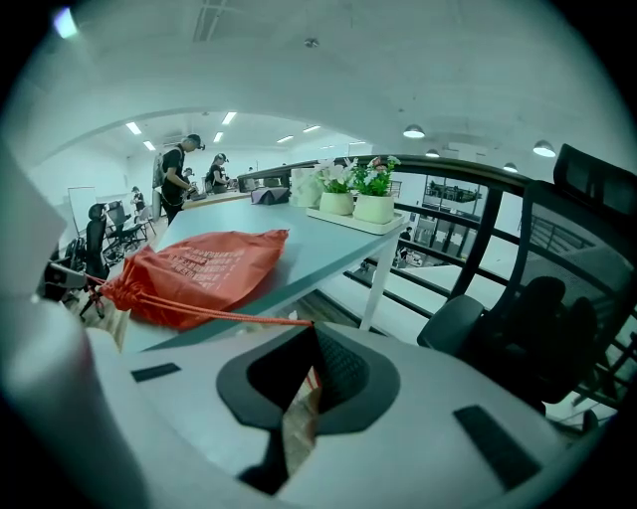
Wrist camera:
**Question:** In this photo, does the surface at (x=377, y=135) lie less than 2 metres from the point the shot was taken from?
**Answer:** No.

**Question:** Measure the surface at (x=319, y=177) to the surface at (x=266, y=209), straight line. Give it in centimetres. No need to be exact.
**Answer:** 35

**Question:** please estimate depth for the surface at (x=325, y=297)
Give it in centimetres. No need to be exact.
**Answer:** 113

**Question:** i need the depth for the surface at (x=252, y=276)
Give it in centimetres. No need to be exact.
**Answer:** 19

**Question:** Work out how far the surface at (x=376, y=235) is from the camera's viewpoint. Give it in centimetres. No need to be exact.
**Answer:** 38

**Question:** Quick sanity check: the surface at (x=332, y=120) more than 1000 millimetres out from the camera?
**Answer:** Yes.

